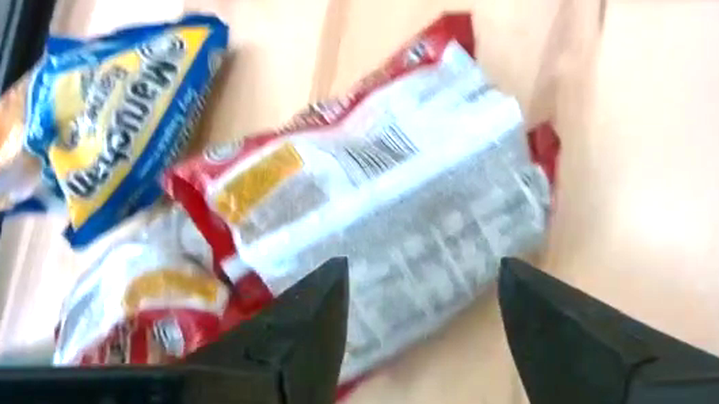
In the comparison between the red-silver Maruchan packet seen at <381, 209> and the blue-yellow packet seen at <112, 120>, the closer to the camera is the red-silver Maruchan packet.
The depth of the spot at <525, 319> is 8.7 cm.
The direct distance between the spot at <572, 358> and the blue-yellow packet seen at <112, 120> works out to 20.8 cm.
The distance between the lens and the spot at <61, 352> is 17.1 cm.
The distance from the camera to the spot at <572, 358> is 7.0 cm.
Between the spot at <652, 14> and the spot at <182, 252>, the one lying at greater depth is the spot at <182, 252>.
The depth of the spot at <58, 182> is 21.5 cm.
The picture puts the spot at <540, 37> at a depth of 17.8 cm.
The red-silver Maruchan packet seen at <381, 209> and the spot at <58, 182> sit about 16.4 cm from each other.
